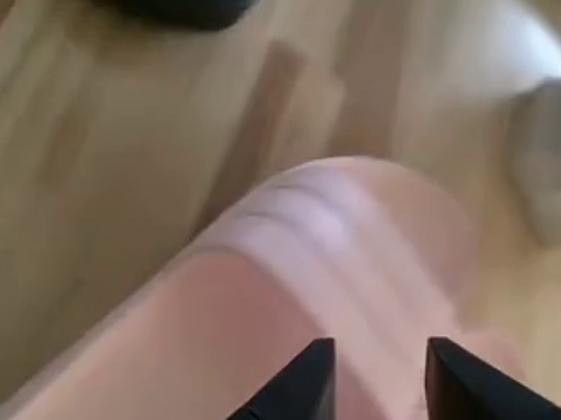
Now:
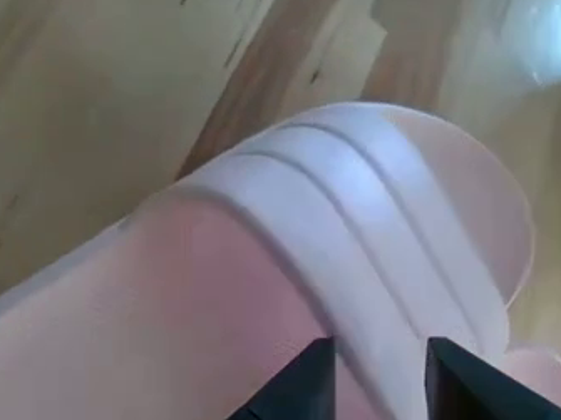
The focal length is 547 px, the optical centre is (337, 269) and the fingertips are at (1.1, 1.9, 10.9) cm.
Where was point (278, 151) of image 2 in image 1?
[269, 211]
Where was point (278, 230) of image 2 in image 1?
[276, 268]
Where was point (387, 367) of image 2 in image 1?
[369, 367]
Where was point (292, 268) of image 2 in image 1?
[288, 294]
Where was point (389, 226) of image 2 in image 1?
[356, 256]
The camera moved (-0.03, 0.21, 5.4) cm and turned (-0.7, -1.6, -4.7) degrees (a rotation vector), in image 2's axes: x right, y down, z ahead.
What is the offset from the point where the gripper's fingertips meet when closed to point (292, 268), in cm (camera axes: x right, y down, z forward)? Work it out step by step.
Same point in image 1: (288, 294)
Lens distortion: small, but the shift is too small to rely on once the turn is undone
Estimated depth: about 11.9 cm
Right of the camera = (x - centre x) * depth / focal length = (292 - 337) * 11.9 / 547 = -1.0 cm
Down from the camera = (y - centre y) * depth / focal length = (268 - 269) * 11.9 / 547 = 0.0 cm
From the fingertips = (right, down, depth) - fingertips = (-1.0, 0.0, 11.9) - (1.1, 1.9, 10.9) = (-2.1, -1.9, 1.0) cm
If I closed now, would that point be between the fingertips? no
